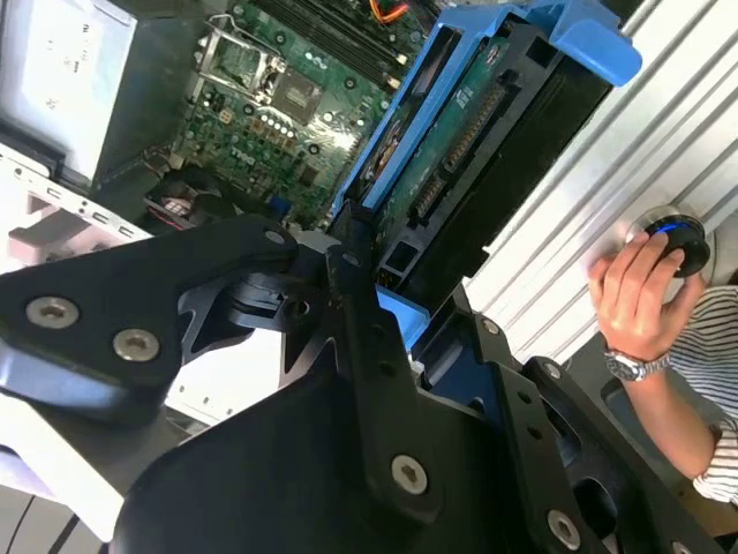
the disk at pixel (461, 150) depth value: 0.117 m.
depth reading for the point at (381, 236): 0.140 m.
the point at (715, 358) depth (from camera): 0.752 m.
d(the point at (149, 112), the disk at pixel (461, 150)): 0.356 m.
